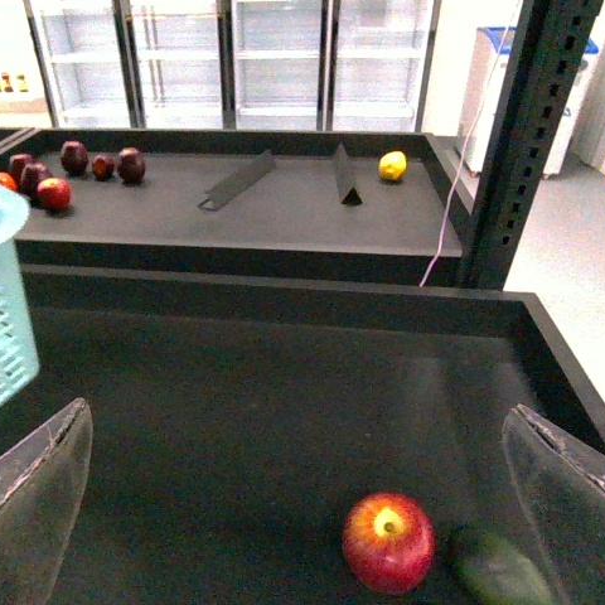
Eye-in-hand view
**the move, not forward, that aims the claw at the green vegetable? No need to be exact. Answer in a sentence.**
Adjust 19 cm right and 34 cm down.

